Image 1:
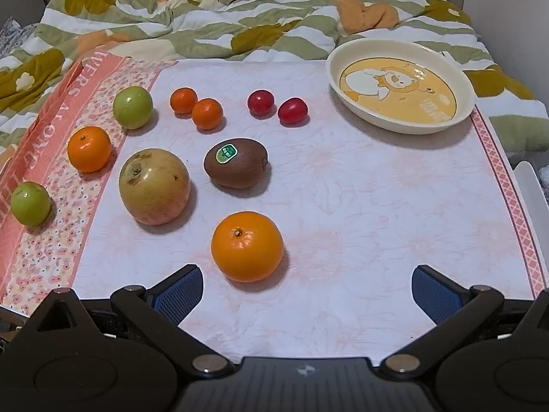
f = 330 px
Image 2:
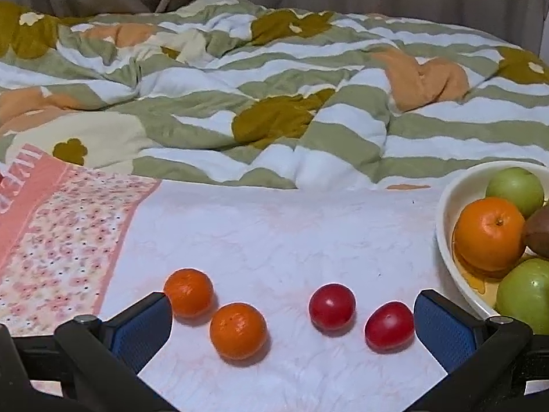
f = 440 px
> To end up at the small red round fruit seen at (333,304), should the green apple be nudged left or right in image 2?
left
